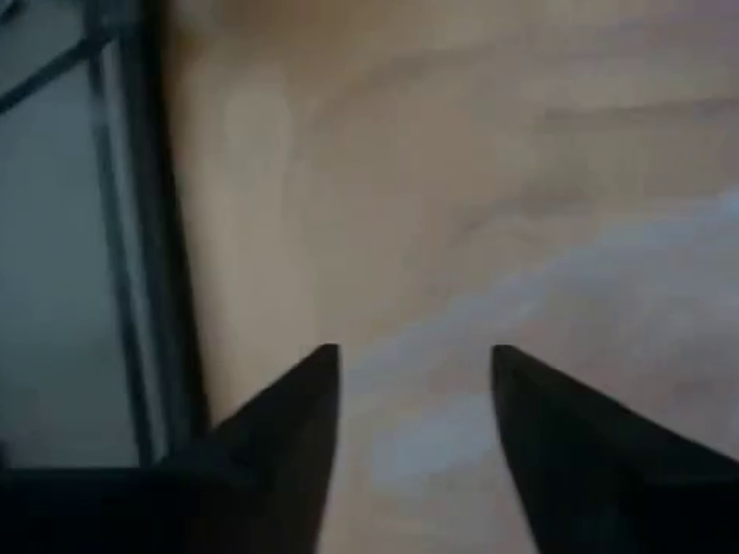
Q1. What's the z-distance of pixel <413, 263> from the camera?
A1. 23.2 cm

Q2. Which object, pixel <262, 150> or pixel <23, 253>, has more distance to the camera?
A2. pixel <23, 253>

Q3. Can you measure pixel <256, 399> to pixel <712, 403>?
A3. 17.5 cm

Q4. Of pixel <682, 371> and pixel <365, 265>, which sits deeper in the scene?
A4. pixel <365, 265>

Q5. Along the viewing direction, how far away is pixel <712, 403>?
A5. 17.6 cm

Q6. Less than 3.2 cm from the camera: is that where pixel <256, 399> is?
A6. no

